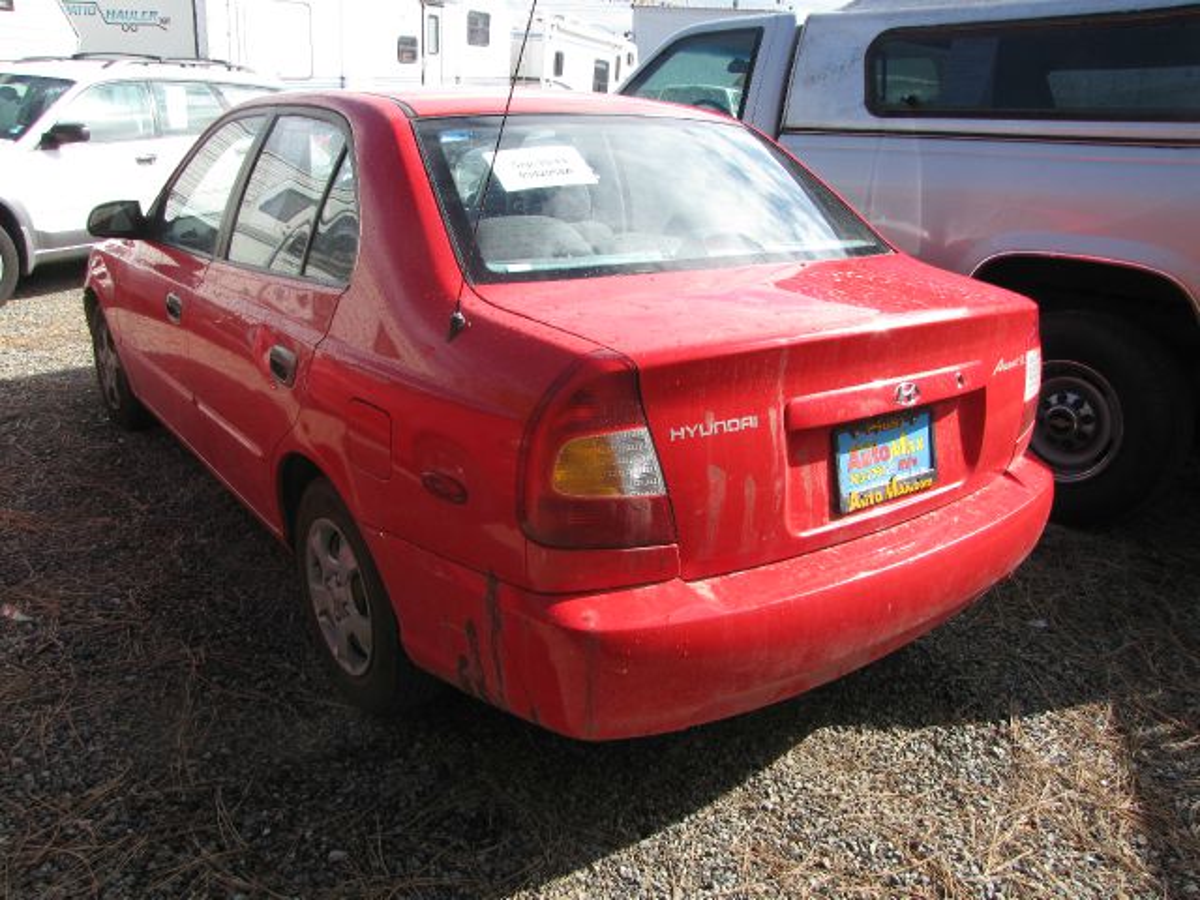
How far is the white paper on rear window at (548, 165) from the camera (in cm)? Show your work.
Edge pixels: (492, 174), (591, 166)
Real span ≈ 25.9 cm
Span in pixels = sqrt((591 - 492)^2 + (174 - 166)^2) = 99 px
Focal length ≈ 1020 px
Distance = focal length * real span / span in pixels = 1020 * 25.9 / 99 = 266.8 cm
